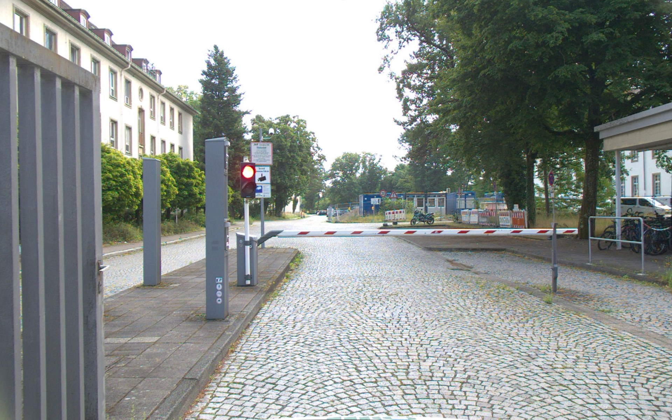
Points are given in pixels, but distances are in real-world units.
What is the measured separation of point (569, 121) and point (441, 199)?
1408 inches

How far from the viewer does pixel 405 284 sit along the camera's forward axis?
11.3 metres

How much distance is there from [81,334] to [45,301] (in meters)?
0.40

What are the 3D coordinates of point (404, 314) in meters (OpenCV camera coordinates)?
(0.89, 1.45, 7.99)

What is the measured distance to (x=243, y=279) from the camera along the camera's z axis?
10.1 meters

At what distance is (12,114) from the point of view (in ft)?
7.73

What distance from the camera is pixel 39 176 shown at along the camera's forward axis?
2.55m

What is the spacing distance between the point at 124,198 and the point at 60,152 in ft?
82.9

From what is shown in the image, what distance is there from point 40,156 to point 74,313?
814 millimetres

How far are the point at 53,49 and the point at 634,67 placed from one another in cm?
1944

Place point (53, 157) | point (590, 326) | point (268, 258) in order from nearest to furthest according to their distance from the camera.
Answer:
point (53, 157) < point (590, 326) < point (268, 258)

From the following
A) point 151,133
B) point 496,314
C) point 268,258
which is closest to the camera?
point 496,314

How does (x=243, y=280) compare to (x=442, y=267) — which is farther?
(x=442, y=267)

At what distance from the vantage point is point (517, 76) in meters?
21.5

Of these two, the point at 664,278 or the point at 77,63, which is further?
the point at 664,278

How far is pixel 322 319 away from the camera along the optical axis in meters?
7.69

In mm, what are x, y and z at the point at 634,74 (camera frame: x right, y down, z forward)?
(9497, -4070, 18308)

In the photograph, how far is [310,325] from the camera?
7.35 metres

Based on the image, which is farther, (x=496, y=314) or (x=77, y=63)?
(x=496, y=314)

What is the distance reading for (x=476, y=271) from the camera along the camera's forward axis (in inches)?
587

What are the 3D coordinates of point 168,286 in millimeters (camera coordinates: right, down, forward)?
(-3056, 1342, 10005)

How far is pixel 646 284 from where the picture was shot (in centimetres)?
1076

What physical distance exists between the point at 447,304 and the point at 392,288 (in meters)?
1.91
